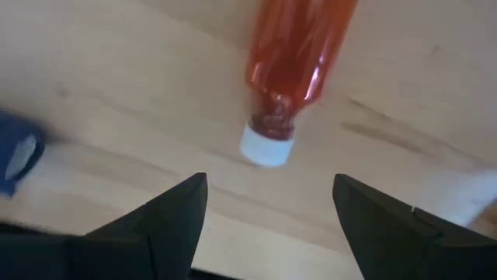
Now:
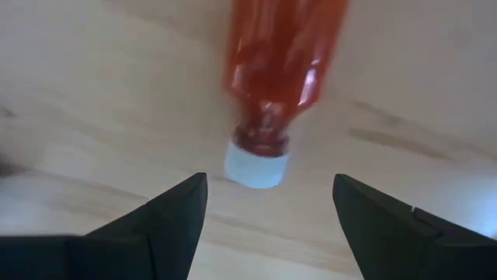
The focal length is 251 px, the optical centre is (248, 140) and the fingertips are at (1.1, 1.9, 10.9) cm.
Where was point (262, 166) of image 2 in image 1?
[271, 147]
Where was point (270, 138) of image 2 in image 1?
[280, 125]
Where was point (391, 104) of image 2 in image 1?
[381, 103]
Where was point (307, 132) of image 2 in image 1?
[309, 122]
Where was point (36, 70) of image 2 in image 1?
[88, 59]
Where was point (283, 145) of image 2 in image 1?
[290, 132]
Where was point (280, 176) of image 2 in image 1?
[286, 157]
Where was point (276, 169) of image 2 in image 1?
[282, 150]
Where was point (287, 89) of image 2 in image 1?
[296, 84]
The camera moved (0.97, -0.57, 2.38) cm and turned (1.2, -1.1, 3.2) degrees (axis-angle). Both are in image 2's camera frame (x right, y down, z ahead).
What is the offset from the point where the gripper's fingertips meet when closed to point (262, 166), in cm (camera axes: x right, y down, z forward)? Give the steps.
Match in image 1: (271, 147)
Lens distortion: small
Corrected for the turn = (271, 147) rotated by (-1.2, 1.1, -3.2) degrees = (276, 151)
Parallax in y = 151 - 166 = -15 px
Pixels from centre = 151 - 140 = 11 px
Depth = (focal length * move down - pixels from centre * move ahead) / parallax = (251 * (-0.57) - 11 * 2.38) / (-15) = (-143.07 - 26.18) / (-15) = -169.25 / (-15) = 11.3 cm
Right of the camera = (x - centre x) * depth / focal length = (262 - 248) * 11.3 / 251 = 0.6 cm
Down from the camera = (y - centre y) * depth / focal length = (166 - 140) * 11.3 / 251 = 1.2 cm
From the fingertips = (right, down, depth) - fingertips = (0.6, 1.2, 11.3) - (1.1, 1.9, 10.9) = (-0.5, -0.7, 0.4) cm
Would closing now pinch that exact spot? maybe
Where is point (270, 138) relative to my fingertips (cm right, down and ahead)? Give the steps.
Match in image 1: (280, 125)
Lens distortion: small
Corrected for the turn = (280, 125) rotated by (-1.2, 1.1, -3.2) degrees = (284, 128)
Parallax in x = 284 - 270 = 14 px
Pixels from centre = 284 - 248 = 36 px
Depth = (focal length * move right - pixels from centre * move ahead) / parallax = (251 * 0.97 - 36 * 2.38) / 14 = (243.47 - 85.68) / 14 = 157.79 / 14 = 11.3 cm
Right of the camera = (x - centre x) * depth / focal length = (270 - 248) * 11.3 / 251 = 1.0 cm
Down from the camera = (y - centre y) * depth / focal length = (138 - 140) * 11.3 / 251 = -0.1 cm
From the fingertips = (right, down, depth) - fingertips = (1.0, -0.1, 11.3) - (1.1, 1.9, 10.9) = (-0.1, -2.0, 0.4) cm
Would closing now pinch that exact spot? maybe
